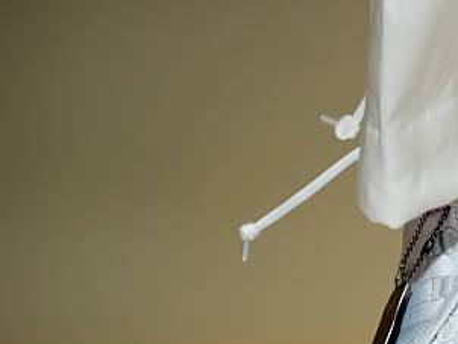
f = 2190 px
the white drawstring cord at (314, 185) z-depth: 110.3 centimeters
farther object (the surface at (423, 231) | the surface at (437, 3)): the surface at (423, 231)
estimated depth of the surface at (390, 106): 98.7 centimeters
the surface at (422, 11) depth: 97.4 centimeters
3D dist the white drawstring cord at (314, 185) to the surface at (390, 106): 12.7 centimeters
